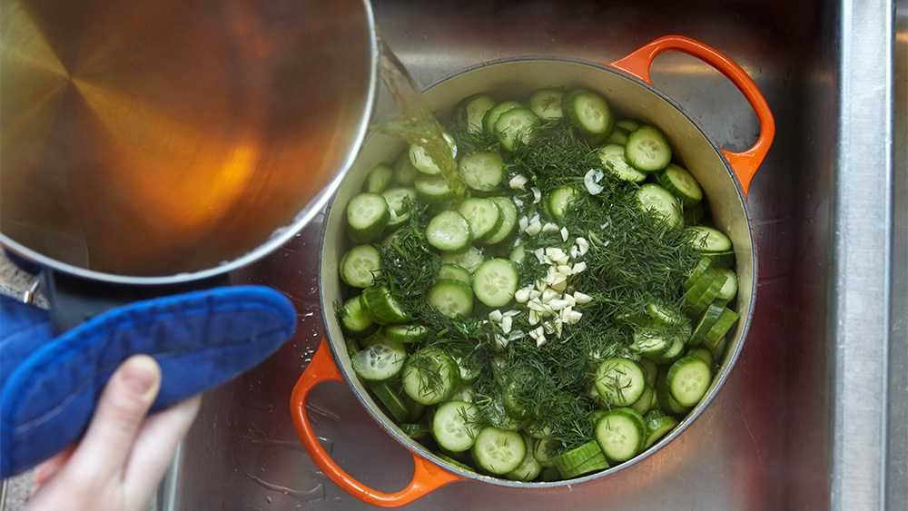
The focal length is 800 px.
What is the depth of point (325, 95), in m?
0.412
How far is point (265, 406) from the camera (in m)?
0.604
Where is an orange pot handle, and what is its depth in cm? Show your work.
Position in the image: (730, 72)
Opposite edges: (654, 41), (768, 146)
Apparent size = √((768 − 654)² + (146 − 41)²) = 155 px
True size ≈ 10.2 cm
Distance from the camera = focal length × true size ÷ apparent size = 800 × 10.2 ÷ 155 = 52.6 cm
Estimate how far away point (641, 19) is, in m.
0.627
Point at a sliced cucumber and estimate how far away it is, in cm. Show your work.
Position in the image: (429, 376)
Opposite edges: (400, 381), (458, 369)
Apparent size = √((458 − 400)² + (381 − 369)²) = 59 px
True size ≈ 3.8 cm
Distance from the camera = focal length × true size ÷ apparent size = 800 × 3.8 ÷ 59 = 51.5 cm
